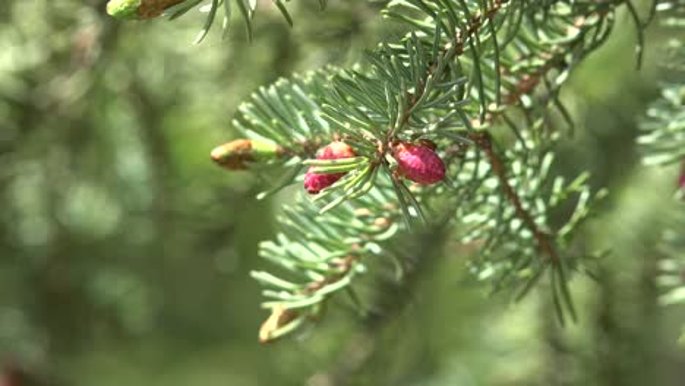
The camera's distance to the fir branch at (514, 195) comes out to 40.3 cm.
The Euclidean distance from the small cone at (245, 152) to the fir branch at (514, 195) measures 7.7 cm.
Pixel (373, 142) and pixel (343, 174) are 1.1 cm apart.
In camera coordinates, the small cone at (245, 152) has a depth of 38.9 cm.
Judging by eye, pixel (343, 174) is 36.0 cm from the camera.
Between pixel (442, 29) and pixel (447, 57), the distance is 1.4 cm.
